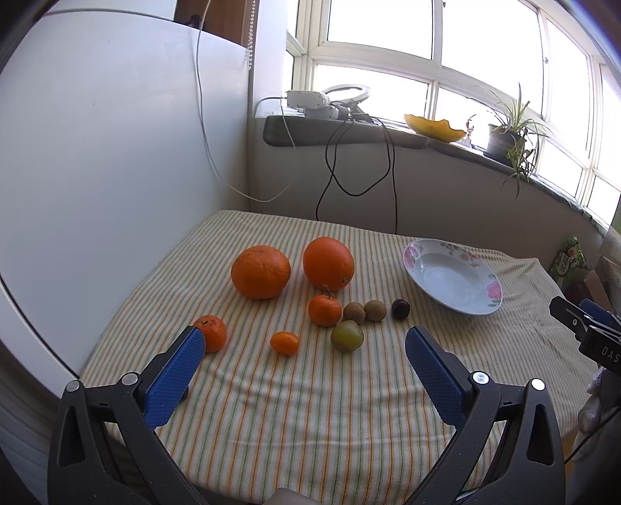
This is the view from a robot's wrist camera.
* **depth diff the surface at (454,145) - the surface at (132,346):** 28.3 centimetres
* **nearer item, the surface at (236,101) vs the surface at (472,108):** The surface at (236,101)
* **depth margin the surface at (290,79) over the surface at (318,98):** 47.0 centimetres
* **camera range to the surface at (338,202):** 62.3 centimetres
